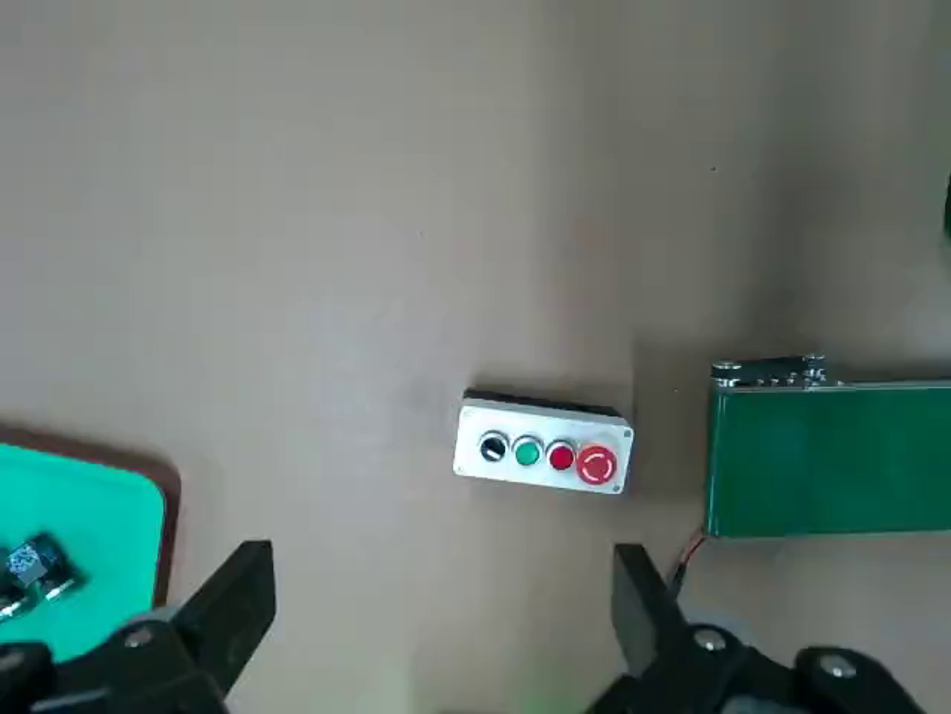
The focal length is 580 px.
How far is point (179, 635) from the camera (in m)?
0.10
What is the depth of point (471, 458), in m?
0.56
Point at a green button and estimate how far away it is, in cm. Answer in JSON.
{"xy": [526, 452], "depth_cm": 55.5}
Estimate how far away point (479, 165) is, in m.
0.57
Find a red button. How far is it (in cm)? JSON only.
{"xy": [596, 460], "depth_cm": 54.5}
